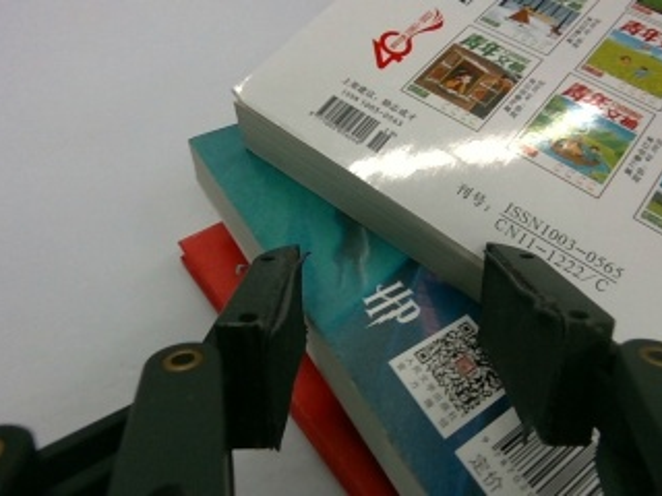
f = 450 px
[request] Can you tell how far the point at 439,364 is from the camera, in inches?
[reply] 3.9 in
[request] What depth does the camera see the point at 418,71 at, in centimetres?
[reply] 12.2 cm
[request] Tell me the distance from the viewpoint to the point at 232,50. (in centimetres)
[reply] 27.3 cm
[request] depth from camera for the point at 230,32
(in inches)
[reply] 11.3 in
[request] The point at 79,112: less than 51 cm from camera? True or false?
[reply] true
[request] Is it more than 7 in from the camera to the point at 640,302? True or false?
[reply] false
